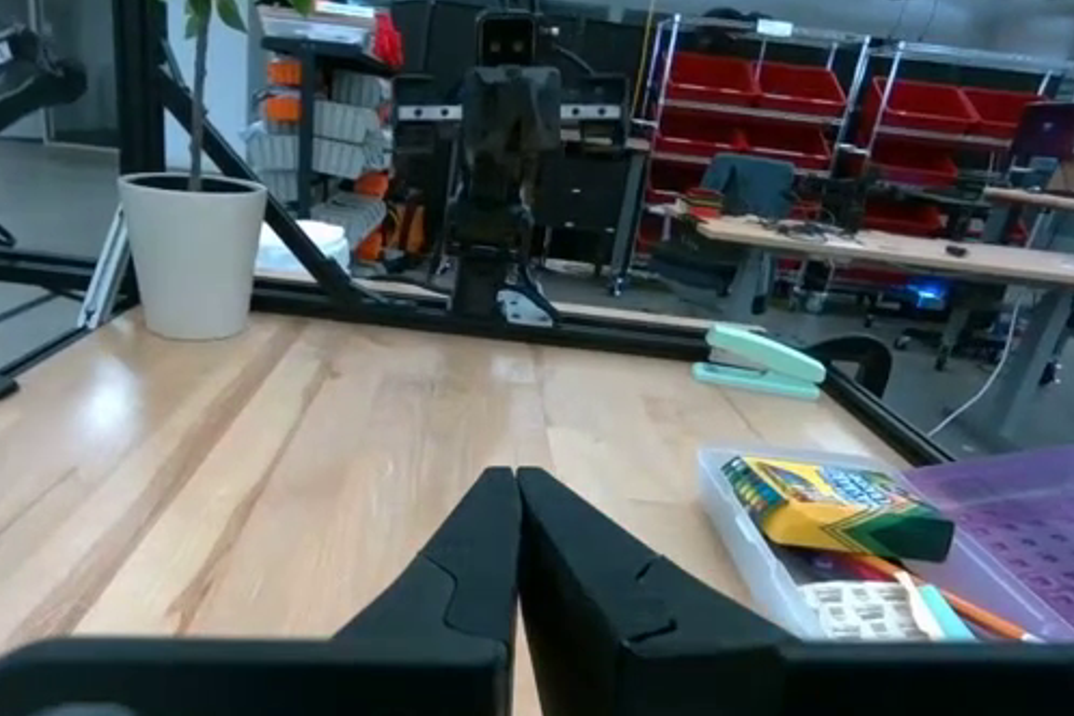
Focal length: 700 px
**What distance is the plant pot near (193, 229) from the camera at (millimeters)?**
The depth is 602 millimeters.

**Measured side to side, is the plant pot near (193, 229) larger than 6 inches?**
No.

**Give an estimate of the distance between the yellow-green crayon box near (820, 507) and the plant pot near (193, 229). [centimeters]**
Close to 51.8 centimeters.

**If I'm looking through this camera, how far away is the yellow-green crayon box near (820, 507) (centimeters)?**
Approximately 38.9 centimeters.

